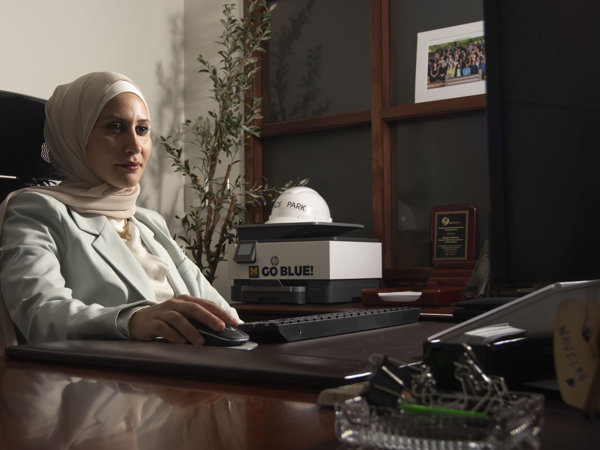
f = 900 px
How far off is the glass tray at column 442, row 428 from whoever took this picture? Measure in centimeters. The glass tray at column 442, row 428 sits about 75.4 centimeters away.
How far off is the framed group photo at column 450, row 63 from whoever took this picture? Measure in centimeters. The framed group photo at column 450, row 63 sits about 356.8 centimeters away.
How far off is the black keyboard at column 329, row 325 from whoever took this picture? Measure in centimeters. The black keyboard at column 329, row 325 sits about 142.5 centimeters away.
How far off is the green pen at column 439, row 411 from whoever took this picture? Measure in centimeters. The green pen at column 439, row 411 sits about 76.3 centimeters away.
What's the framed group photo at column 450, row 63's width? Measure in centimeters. It measures about 34.7 centimeters.
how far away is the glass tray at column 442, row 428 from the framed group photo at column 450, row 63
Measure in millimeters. Looks like 3058 millimeters.
